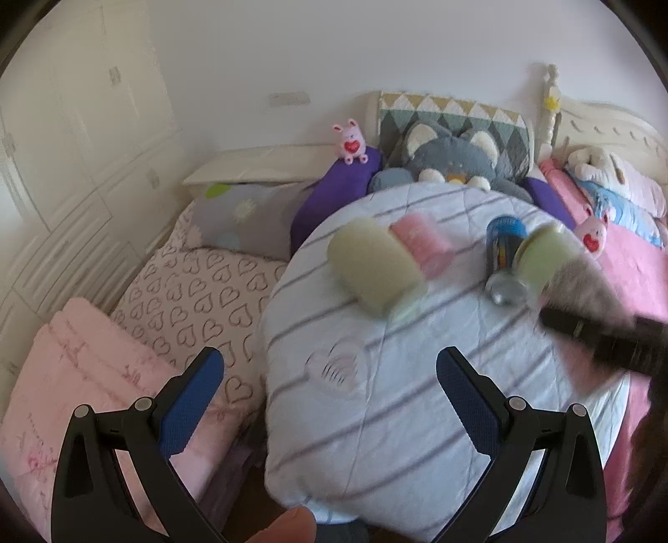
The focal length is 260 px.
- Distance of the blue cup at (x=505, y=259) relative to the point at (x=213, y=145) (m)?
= 1.861
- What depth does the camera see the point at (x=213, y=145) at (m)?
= 1.523
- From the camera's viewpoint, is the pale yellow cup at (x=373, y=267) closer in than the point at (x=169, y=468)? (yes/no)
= no
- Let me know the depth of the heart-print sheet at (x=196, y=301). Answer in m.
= 0.905
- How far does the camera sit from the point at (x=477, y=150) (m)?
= 0.742
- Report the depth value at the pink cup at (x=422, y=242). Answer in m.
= 0.283
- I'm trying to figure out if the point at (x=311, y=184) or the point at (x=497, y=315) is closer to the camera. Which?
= point at (x=497, y=315)
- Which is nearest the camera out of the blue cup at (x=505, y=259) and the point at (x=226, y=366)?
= blue cup at (x=505, y=259)
